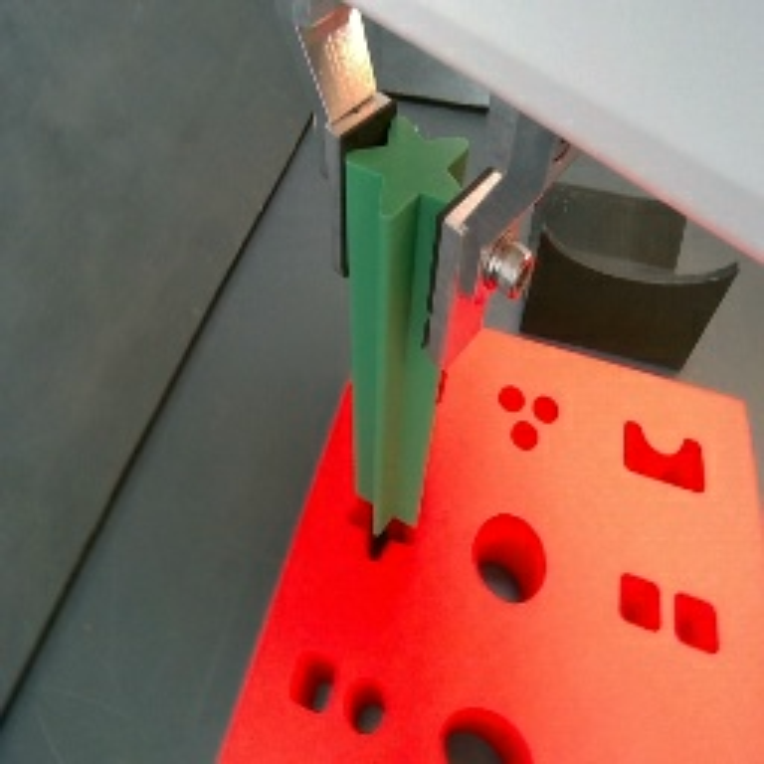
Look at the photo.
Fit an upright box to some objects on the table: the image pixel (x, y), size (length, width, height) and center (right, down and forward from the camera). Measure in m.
black curved block: [619, 305], [0.119, 0.081, 0.062], [0.174, -0.065, 0.357] m

